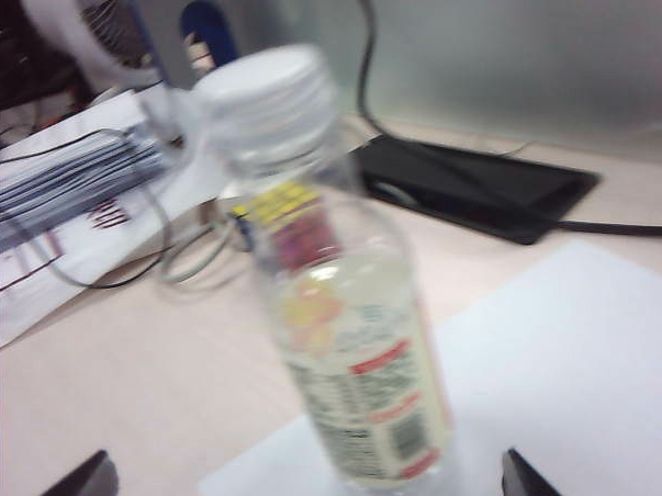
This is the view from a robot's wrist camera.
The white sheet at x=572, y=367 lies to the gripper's right.
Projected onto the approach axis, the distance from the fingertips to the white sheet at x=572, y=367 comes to 14.8 cm.
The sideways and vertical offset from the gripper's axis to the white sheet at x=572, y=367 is 12.8 cm right and 11.4 cm down.
